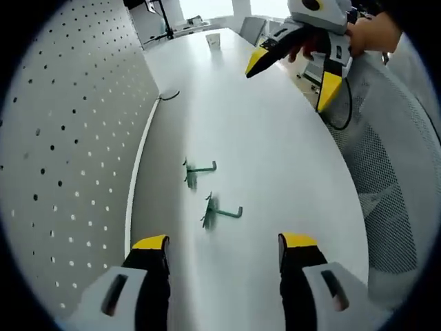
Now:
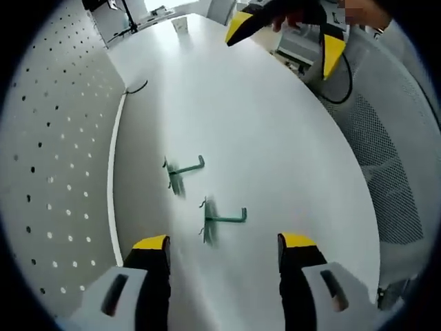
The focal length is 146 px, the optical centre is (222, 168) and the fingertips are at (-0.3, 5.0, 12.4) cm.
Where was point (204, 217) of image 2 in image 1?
[207, 207]
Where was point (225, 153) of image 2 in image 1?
[235, 161]
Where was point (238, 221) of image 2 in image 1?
[234, 216]
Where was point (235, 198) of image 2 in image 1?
[236, 198]
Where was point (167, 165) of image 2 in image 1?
[187, 164]
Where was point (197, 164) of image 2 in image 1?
[210, 167]
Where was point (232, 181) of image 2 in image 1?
[236, 184]
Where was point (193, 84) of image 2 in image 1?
[219, 100]
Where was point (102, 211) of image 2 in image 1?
[122, 204]
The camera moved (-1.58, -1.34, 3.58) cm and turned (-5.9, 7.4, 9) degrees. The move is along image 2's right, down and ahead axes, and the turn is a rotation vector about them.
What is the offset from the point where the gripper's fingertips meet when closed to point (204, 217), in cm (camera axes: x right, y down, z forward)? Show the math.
Same point in image 1: (207, 207)
Lens distortion: small
With the camera's turn undone = (207, 207) rotated by (5.9, -7.4, -9) degrees = (193, 195)
Disparity in y = 195 - 217 = -22 px
Pixels from centre = 195 - 168 = 27 px
Depth = (focal length * move down - pixels from centre * move ahead) / disparity = (146 * (-1.34) - 27 * 3.58) / (-22) = (-195.64 - 96.66) / (-22) = -292.3 / (-22) = 13.3 cm
Right of the camera = (x - centre x) * depth / focal length = (204 - 222) * 13.3 / 146 = -1.6 cm
Down from the camera = (y - centre y) * depth / focal length = (217 - 168) * 13.3 / 146 = 4.5 cm
From the fingertips = (right, down, depth) - fingertips = (-1.6, 4.5, 13.3) - (-0.3, 5.0, 12.4) = (-1.3, -0.5, 0.9) cm
Between the fingers? maybe
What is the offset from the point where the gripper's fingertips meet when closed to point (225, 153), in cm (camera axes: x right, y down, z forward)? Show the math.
Same point in image 1: (235, 161)
Lens distortion: too large to triangulate
Depth: about 16.8 cm
Right of the camera = (x - centre x) * depth / focal length = (225 - 222) * 16.8 / 146 = 0.3 cm
Down from the camera = (y - centre y) * depth / focal length = (153 - 168) * 16.8 / 146 = -1.7 cm
From the fingertips = (right, down, depth) - fingertips = (0.3, -1.7, 16.8) - (-0.3, 5.0, 12.4) = (0.6, -6.7, 4.4) cm
Between the fingers? no
